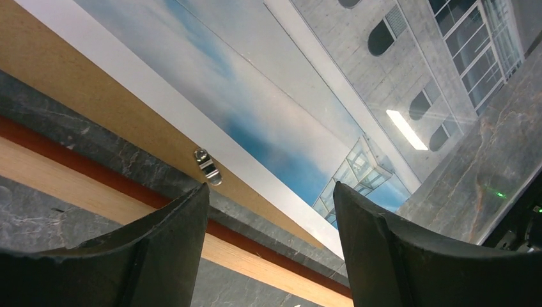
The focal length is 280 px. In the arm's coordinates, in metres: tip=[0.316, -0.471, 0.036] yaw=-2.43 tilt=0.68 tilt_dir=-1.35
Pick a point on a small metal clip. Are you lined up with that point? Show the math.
Small metal clip: at (208, 166)
Where the gripper would land if lowered vertically: (260, 176)
Error right in the picture ≈ -0.031 m
Error up in the picture ≈ 0.011 m
Picture right, in the arm's axes = (cos(yaw), sin(yaw)) = (cos(-2.43), sin(-2.43)) = (-0.757, -0.653)
Picture up, in the arm's axes = (-sin(yaw), cos(yaw)) = (0.653, -0.757)
Move = error right × picture right + error up × picture up = -0.031 × (-0.757, -0.653) + 0.011 × (0.653, -0.757) = (0.031, 0.012) m
New position = tip + move = (0.316, -0.471) + (0.031, 0.012) = (0.347, -0.459) m
Distance to move = √(0.031² + 0.012²) = 0.033 m
Lined up (within 0.02 m)? 0.033 ≥ 0.02, so no
